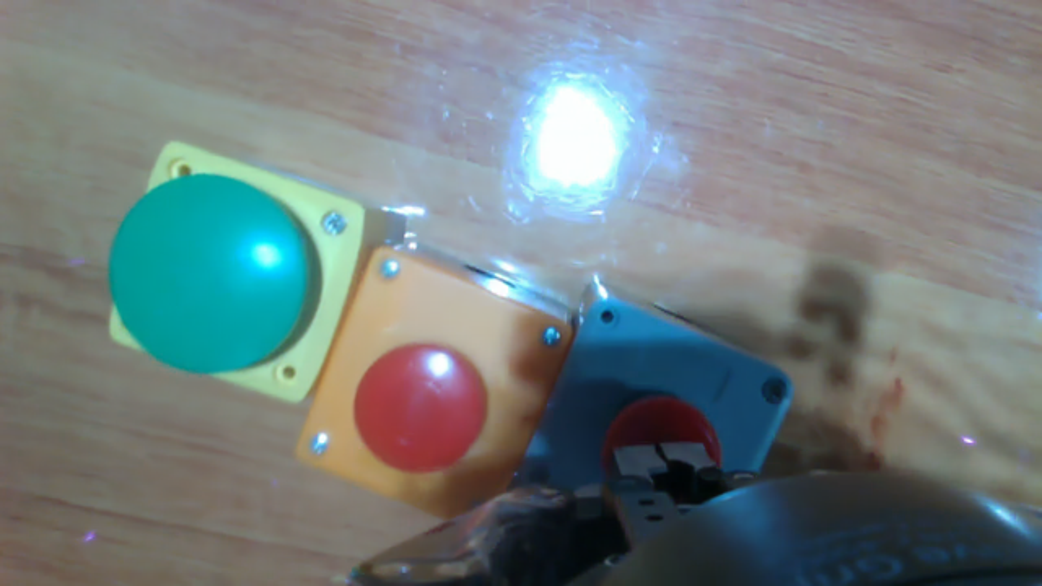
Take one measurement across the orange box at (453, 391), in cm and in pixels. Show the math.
Real size ≈ 7.4 cm
Edge pixels: (333, 341), (536, 426)
Size in the image = sqrt((536 - 333)^2 + (426 - 341)^2) = 220 px
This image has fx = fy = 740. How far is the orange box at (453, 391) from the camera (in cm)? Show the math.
Distance from the camera = focal length * real size / size in the image = 740 * 7.4 / 220 = 24.9 cm
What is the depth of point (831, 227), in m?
0.30
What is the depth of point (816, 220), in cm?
30.3
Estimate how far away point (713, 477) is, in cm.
15.1
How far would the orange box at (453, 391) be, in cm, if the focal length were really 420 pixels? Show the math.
Distance from the camera = focal length * real size / size in the image = 420 * 7.4 / 220 = 14.1 cm
